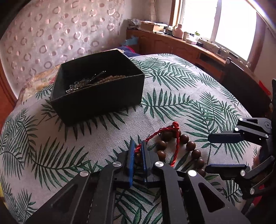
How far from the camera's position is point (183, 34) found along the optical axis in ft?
3.545

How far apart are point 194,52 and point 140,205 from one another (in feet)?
4.589

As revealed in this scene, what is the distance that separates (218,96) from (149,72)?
0.198 m

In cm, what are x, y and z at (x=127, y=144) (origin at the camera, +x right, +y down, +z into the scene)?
(-1.4, 3.5, 13.2)

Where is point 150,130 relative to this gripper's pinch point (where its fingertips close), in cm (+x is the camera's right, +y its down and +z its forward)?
(1.8, -1.6, 1.7)

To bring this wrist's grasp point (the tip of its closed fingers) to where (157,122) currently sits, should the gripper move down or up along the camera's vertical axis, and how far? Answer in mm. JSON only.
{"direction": "up", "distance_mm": 27}

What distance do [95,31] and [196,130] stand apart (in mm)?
2103

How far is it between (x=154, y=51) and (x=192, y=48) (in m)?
0.657

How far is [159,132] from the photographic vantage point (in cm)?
13.6

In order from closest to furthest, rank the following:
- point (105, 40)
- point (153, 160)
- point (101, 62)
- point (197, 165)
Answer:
point (153, 160) → point (197, 165) → point (101, 62) → point (105, 40)

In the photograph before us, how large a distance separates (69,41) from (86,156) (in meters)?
2.013

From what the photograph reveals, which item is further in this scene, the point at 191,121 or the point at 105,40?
the point at 105,40

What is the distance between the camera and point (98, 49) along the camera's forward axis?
1.604 m

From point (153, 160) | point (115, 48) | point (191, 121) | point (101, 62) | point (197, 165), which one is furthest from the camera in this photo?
point (115, 48)

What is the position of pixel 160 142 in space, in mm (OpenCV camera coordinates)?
(27, 31, 126)

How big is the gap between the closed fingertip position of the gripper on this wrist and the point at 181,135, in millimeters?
61

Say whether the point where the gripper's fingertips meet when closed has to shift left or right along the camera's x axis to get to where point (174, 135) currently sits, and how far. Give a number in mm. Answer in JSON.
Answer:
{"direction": "right", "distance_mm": 48}

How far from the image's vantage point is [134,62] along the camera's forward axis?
0.932ft

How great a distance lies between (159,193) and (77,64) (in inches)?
10.20

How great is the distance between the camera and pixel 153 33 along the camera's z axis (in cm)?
124.3

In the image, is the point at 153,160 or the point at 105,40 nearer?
the point at 153,160

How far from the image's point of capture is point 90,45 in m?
1.474

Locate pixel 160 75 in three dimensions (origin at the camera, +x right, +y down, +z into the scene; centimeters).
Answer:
(5.7, -10.3, 24.4)

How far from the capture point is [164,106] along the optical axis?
0.177 metres

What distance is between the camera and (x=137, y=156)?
11.7cm

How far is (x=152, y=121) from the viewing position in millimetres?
158
